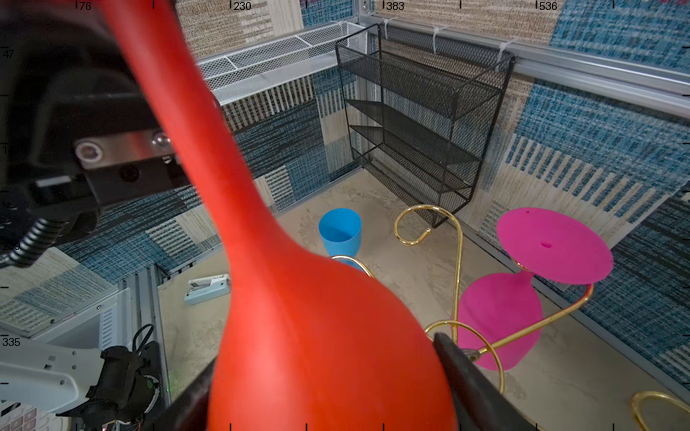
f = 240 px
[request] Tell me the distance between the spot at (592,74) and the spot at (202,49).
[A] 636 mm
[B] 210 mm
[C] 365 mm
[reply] A
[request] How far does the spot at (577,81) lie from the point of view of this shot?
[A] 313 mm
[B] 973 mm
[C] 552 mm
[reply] A
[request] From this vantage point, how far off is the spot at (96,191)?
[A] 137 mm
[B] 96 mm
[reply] B
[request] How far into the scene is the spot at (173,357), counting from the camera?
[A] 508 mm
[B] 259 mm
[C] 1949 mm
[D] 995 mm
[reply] A
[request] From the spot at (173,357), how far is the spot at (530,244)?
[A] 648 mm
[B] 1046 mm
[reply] A
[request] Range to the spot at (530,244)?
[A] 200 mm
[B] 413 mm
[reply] A
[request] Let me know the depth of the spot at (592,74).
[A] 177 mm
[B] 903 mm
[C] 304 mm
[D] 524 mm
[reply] C
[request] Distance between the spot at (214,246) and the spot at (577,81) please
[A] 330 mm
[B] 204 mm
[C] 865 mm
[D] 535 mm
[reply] C
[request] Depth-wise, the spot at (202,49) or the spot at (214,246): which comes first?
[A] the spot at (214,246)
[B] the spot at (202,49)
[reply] B
